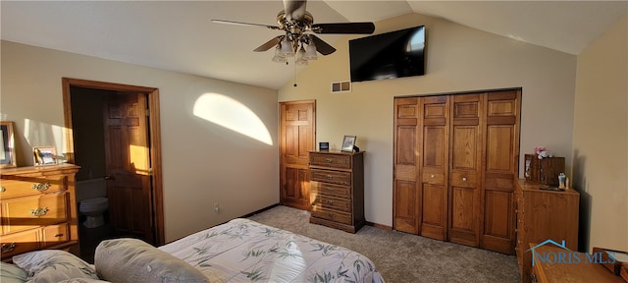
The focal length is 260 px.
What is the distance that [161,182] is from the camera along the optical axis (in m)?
3.22

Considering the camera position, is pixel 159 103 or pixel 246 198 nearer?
pixel 159 103

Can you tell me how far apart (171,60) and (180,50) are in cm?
21

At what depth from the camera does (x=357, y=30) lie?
190cm

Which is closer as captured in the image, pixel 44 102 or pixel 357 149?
pixel 44 102

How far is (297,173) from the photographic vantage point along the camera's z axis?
4754 millimetres

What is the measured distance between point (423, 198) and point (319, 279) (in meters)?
2.50

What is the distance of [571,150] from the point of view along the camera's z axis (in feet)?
8.76

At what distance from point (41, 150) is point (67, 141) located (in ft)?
0.69

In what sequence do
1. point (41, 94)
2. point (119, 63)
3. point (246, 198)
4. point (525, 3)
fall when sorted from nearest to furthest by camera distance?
1. point (525, 3)
2. point (41, 94)
3. point (119, 63)
4. point (246, 198)

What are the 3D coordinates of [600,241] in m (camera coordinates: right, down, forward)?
(2.15, 0.75, 1.94)

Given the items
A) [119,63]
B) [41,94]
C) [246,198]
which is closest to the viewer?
[41,94]

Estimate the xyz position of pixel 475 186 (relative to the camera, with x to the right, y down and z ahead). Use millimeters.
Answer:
(2008, 555, 3211)

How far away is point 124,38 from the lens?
2521 mm

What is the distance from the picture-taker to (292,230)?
379cm

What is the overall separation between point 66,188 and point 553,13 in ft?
13.5

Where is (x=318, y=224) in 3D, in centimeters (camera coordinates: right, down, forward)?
(7, 128, 398)

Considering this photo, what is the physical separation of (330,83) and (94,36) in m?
2.91

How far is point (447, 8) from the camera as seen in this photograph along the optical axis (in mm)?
2643

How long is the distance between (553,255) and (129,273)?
2279mm

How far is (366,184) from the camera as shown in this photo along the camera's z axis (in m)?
3.97

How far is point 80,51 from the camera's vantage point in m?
2.51
